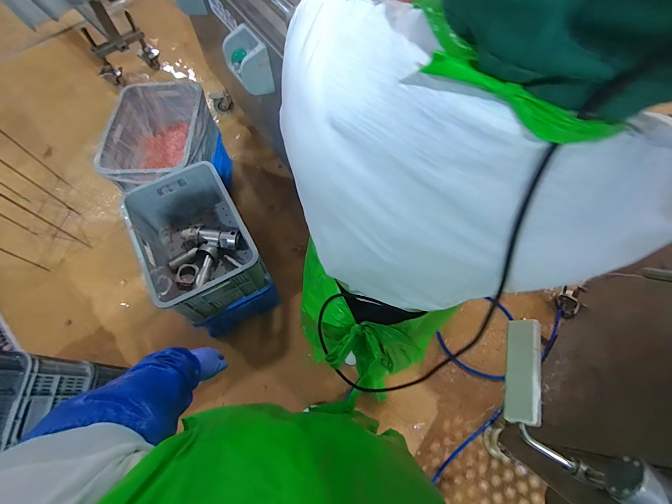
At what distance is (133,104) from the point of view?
1.398 metres

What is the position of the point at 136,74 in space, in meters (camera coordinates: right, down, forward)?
(-1.323, -1.172, 2.122)

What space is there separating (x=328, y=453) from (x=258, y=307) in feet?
3.697

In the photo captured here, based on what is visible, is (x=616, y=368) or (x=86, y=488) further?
(x=616, y=368)

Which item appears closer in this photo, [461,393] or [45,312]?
[461,393]

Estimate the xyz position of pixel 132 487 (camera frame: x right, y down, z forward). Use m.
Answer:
(-0.119, 0.138, 0.188)

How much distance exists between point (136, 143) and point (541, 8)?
5.498 ft

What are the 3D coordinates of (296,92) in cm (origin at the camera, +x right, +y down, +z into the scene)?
(-3.6, -14.6, 29.2)

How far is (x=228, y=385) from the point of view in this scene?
1.350 meters

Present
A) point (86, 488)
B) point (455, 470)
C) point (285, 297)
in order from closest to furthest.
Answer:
point (86, 488), point (455, 470), point (285, 297)

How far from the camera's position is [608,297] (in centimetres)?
106.2

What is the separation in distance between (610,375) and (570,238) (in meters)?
0.962

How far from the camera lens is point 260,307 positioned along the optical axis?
1.423 m

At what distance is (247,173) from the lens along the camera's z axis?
6.205 ft

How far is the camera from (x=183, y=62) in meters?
2.322

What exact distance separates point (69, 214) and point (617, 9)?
6.946 ft

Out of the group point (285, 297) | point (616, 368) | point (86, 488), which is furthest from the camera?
point (285, 297)

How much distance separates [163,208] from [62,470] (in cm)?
128.8

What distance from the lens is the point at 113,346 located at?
4.536 ft

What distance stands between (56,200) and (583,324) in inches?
98.40

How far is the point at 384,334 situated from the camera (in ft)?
1.827

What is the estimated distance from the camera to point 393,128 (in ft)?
0.748

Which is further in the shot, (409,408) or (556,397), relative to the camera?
(409,408)
